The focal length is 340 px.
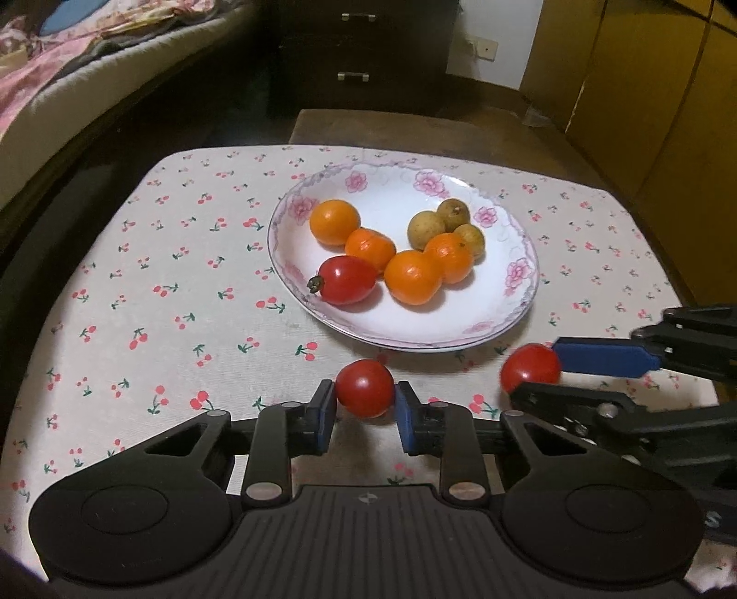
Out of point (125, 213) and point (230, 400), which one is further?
point (125, 213)

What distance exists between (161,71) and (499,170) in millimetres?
478

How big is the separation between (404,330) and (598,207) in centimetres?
32.0

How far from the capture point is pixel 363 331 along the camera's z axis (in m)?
0.190

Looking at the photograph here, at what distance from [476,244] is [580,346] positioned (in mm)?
114

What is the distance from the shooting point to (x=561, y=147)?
0.973 m

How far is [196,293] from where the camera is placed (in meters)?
0.217

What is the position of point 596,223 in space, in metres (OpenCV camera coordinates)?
(0.259, -0.097, 0.319)

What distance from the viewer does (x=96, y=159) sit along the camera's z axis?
0.249 meters

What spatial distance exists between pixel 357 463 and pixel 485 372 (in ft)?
0.317

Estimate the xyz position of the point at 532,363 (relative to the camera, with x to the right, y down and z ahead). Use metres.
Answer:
(0.076, 0.025, 0.145)

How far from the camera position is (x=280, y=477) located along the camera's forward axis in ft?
0.215

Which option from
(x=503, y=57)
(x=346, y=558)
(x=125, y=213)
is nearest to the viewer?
(x=346, y=558)

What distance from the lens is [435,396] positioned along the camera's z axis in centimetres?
19.2

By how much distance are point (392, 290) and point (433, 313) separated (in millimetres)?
33

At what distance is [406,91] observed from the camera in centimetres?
90.1

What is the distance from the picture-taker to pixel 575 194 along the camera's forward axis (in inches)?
13.42

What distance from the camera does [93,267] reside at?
0.218 meters

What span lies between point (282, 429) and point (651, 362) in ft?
0.504

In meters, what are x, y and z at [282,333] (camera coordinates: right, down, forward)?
(-0.052, 0.014, 0.206)

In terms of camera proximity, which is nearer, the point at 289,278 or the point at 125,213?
the point at 289,278

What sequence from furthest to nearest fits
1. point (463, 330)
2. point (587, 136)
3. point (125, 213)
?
point (587, 136)
point (125, 213)
point (463, 330)

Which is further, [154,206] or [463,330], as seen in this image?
[154,206]
